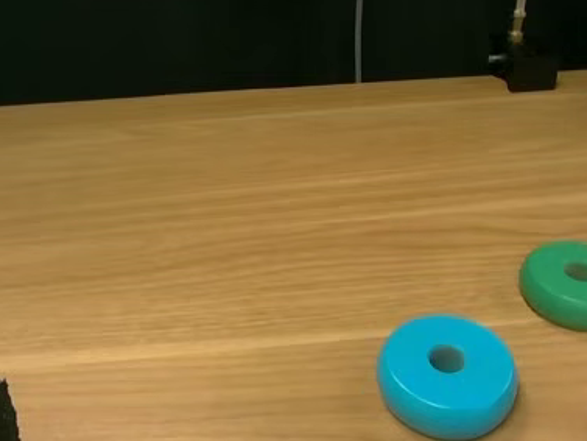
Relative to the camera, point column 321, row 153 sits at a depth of 19in.
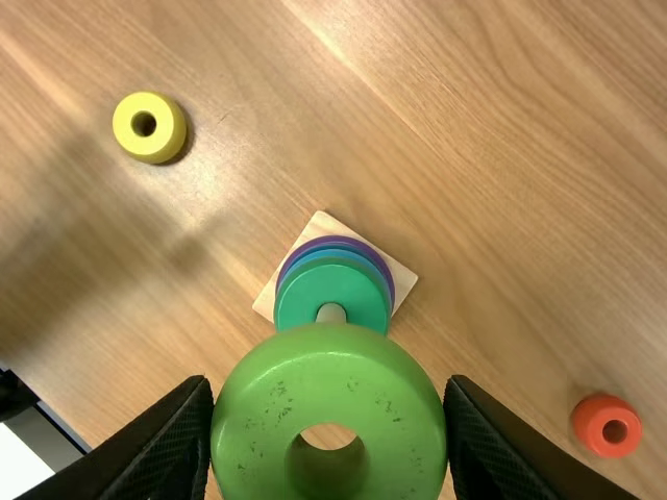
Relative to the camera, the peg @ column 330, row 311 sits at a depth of 8in.
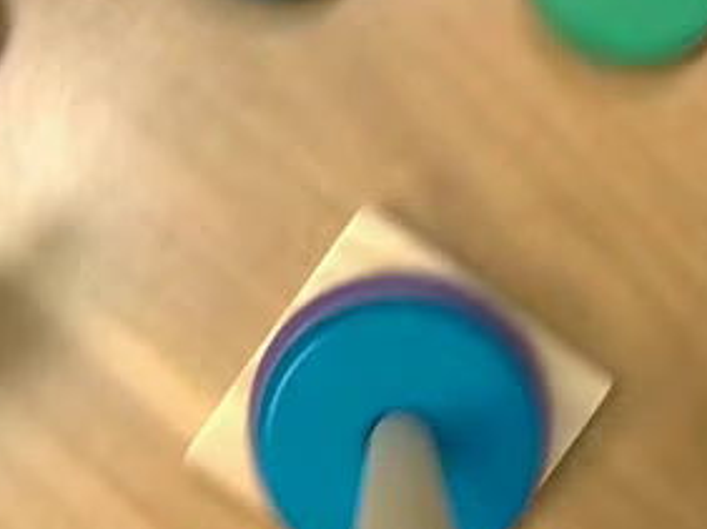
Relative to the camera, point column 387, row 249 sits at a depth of 10in.
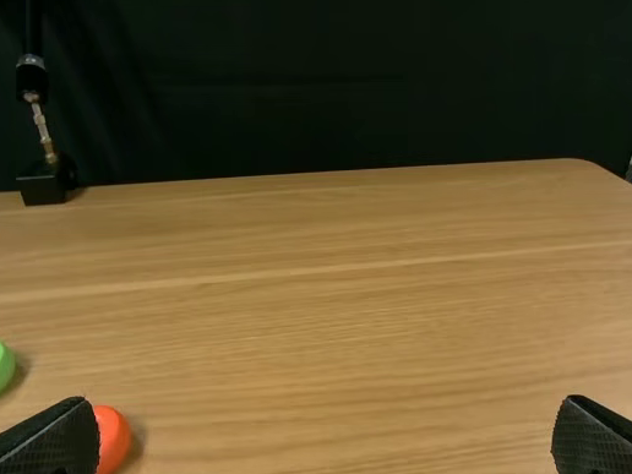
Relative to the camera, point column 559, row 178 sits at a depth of 24in.
